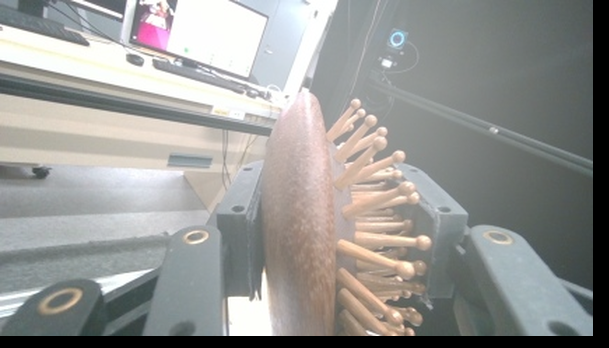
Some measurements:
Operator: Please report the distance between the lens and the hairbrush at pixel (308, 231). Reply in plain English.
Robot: Looking through the camera, the hairbrush at pixel (308, 231) is about 2.8 in away.
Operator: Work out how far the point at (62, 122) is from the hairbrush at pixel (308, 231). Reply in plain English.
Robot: The 3D distance between the point at (62, 122) and the hairbrush at pixel (308, 231) comes to 52.4 in.
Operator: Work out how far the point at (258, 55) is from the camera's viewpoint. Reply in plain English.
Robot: The photo places the point at (258, 55) at a depth of 66.5 in.
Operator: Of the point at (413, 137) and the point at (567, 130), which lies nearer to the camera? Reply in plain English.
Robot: In the depth comparison of the point at (413, 137) and the point at (567, 130), the closer one is the point at (567, 130).
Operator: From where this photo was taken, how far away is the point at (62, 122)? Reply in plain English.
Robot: The point at (62, 122) lies at roughly 42.6 in from the camera.
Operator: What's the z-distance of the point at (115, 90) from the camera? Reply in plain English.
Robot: In this image, the depth of the point at (115, 90) is roughly 42.4 in.
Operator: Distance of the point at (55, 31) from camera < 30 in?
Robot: No
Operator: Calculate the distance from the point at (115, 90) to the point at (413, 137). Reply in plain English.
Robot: The 3D distance between the point at (115, 90) and the point at (413, 137) comes to 46.0 in.
